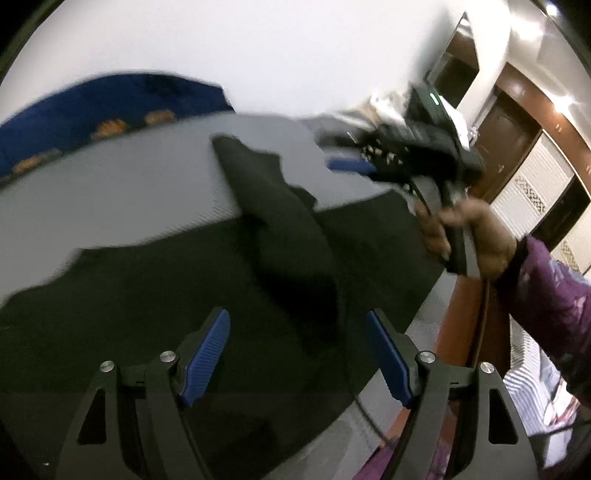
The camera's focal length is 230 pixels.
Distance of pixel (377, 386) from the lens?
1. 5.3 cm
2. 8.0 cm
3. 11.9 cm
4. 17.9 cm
4. 17.9 cm
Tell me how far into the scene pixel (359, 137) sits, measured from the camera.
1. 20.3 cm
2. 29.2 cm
1. 20.3 cm
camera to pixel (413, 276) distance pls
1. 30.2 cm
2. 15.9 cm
1. 30.2 cm
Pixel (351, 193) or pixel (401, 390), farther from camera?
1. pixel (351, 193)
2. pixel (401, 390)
1. pixel (351, 193)
